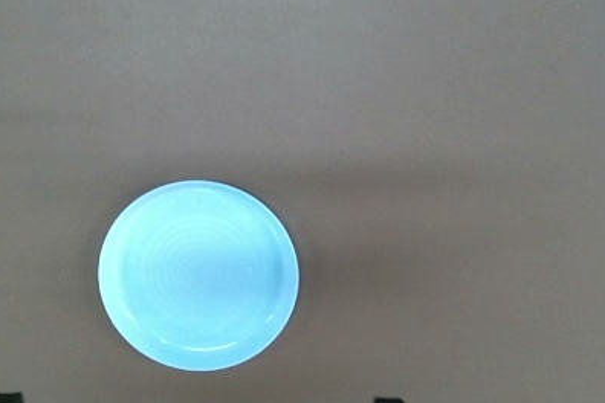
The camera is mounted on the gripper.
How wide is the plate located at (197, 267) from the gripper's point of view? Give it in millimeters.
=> 186
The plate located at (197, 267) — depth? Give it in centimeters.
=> 55.9
